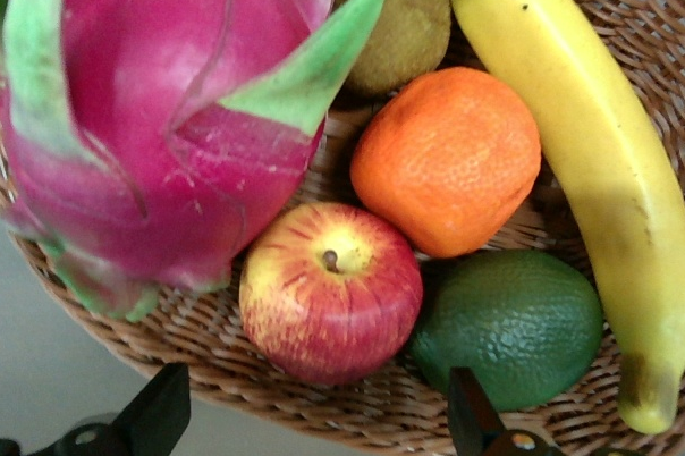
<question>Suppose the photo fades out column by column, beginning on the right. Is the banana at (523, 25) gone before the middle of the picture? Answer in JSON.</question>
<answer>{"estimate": "yes"}</answer>
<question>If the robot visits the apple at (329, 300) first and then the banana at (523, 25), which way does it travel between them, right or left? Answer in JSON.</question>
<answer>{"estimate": "right"}</answer>
